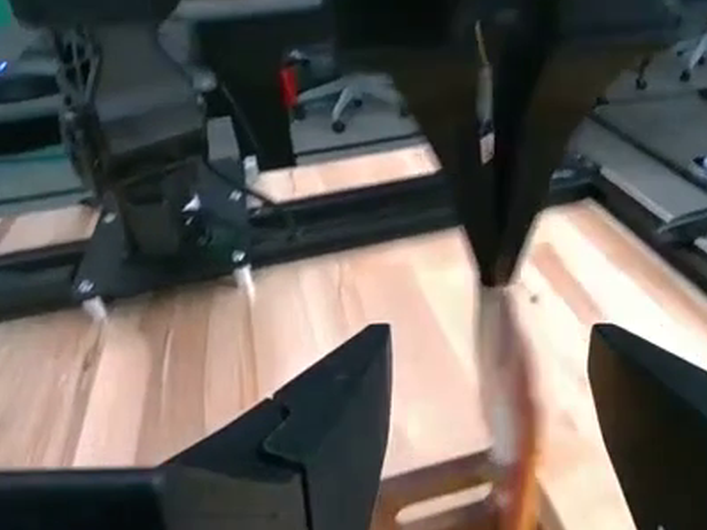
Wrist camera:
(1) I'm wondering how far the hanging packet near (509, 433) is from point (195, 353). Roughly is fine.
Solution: Measured point to point, point (195, 353) and the hanging packet near (509, 433) are 299 millimetres apart.
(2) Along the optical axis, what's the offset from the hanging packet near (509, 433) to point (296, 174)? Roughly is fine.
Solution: Compared with the hanging packet near (509, 433), point (296, 174) is farther from the lens by 483 millimetres.
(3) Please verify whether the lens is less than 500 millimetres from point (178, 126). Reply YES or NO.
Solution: YES
